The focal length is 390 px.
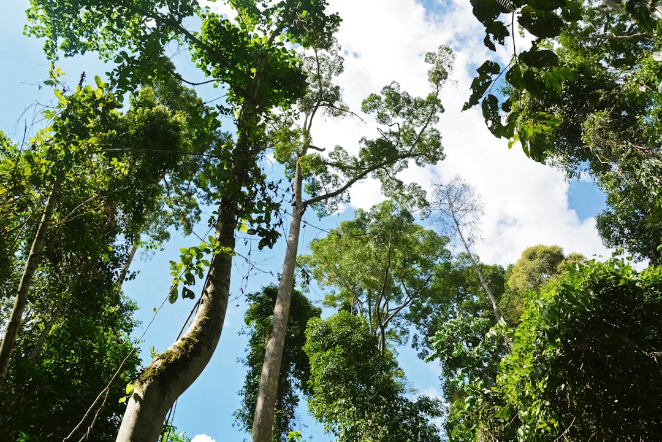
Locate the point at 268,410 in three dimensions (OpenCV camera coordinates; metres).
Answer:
(-0.90, 2.72, 5.64)

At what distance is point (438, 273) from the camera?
45.6 feet

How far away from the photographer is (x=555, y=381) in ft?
11.0

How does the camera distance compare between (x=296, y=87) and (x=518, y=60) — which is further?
(x=296, y=87)

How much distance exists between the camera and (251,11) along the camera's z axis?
3410 mm

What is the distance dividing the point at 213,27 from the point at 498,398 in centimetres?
497

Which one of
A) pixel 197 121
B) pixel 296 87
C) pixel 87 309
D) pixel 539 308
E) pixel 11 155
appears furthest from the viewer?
pixel 87 309

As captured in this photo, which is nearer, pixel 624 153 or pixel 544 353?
pixel 544 353

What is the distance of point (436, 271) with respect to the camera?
1402 centimetres

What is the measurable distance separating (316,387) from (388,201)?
20.1 ft

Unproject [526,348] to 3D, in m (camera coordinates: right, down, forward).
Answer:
(1.80, 1.17, 3.60)

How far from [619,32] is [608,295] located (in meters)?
8.65

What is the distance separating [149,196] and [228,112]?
3.33 meters

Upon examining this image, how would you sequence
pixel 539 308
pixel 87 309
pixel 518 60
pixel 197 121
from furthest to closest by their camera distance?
pixel 87 309 → pixel 539 308 → pixel 197 121 → pixel 518 60

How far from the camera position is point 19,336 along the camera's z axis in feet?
17.0

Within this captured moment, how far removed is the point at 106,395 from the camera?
47.8 inches

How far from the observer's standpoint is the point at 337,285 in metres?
14.4

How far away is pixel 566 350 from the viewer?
326 cm

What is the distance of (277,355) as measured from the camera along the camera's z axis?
6.28 meters

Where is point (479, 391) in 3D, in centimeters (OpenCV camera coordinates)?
(181, 208, 478)

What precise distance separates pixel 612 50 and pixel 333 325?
9029 millimetres

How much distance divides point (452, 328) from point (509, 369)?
3.41 meters

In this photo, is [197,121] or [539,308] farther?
[539,308]
